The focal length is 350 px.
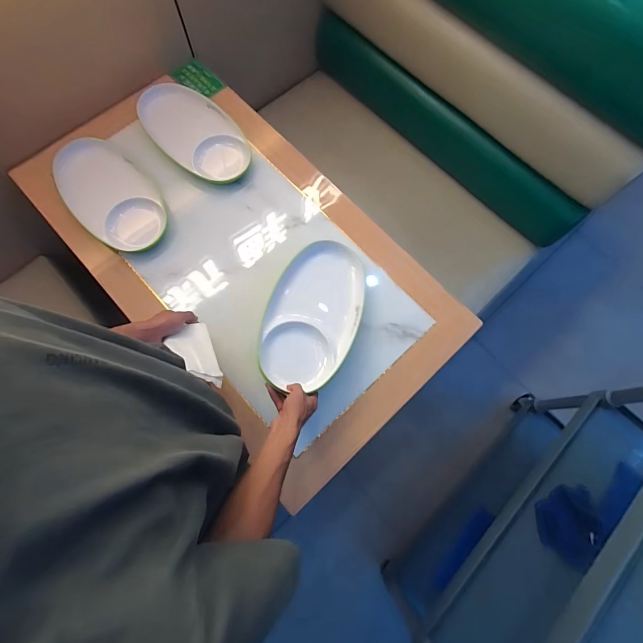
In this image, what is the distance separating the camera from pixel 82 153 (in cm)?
87.6

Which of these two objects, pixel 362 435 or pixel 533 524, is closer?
pixel 362 435

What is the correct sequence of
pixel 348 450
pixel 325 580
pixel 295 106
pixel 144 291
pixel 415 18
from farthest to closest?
1. pixel 295 106
2. pixel 325 580
3. pixel 415 18
4. pixel 144 291
5. pixel 348 450

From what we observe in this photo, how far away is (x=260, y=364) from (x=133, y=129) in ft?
2.362

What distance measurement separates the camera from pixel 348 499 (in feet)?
4.718

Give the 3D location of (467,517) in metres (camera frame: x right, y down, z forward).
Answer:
(0.512, 0.686, 1.233)

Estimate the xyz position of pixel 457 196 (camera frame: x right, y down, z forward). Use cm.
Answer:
(46.3, -42.8, 120.2)

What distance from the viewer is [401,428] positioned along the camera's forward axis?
153.1 cm

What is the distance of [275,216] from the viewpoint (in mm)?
1702

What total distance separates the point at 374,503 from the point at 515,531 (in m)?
0.600

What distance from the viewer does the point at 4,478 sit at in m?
0.165

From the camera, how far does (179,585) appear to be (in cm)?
20.3

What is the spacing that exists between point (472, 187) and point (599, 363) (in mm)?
1316

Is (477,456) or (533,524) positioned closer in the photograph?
(533,524)

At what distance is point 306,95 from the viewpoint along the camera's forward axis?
1.425m

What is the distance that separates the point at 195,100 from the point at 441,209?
0.847 metres

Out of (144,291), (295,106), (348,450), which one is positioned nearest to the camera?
(348,450)

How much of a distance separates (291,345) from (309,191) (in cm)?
112.9

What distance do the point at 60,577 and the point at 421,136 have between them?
1330mm

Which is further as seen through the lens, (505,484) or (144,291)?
(505,484)

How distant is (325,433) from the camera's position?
0.761 metres

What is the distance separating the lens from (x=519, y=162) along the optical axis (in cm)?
101.0

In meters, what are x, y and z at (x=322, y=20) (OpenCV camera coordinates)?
(0.002, -1.040, 1.218)
